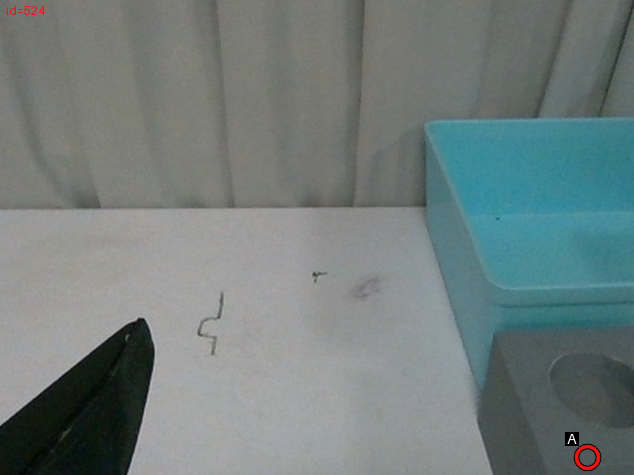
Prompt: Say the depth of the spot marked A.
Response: 0.282 m.

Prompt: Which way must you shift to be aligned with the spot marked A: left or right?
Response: Right.

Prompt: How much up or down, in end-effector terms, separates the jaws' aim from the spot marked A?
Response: 0.176 m down.

